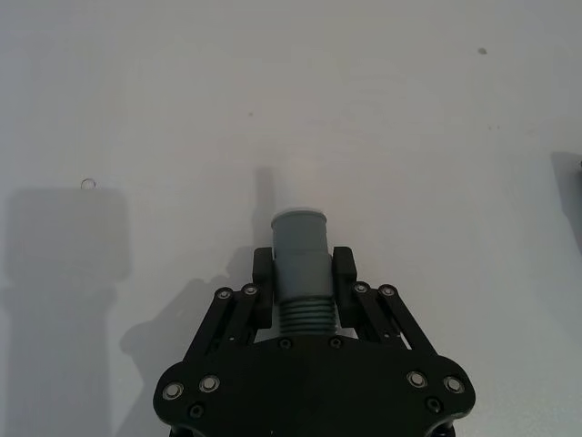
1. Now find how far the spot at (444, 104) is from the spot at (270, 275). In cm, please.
15.0 centimetres
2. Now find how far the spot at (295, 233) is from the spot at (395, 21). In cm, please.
16.7 centimetres
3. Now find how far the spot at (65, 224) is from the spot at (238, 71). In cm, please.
11.9 centimetres
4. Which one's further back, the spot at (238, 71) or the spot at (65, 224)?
the spot at (238, 71)
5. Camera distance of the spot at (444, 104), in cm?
21.3 centimetres
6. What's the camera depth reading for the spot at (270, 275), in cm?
15.4 centimetres
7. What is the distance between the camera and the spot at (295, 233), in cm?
16.0 centimetres
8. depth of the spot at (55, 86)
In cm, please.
18.1 centimetres
